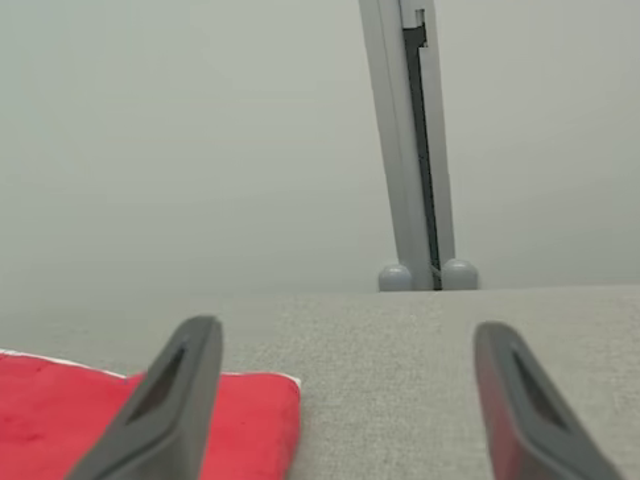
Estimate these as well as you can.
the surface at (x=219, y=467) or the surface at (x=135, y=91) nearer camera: the surface at (x=219, y=467)
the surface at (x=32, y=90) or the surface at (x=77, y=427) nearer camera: the surface at (x=77, y=427)
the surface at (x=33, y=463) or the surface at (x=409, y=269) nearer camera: the surface at (x=33, y=463)
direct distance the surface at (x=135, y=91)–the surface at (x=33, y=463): 54.1 cm
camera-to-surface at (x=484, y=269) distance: 70.2 cm
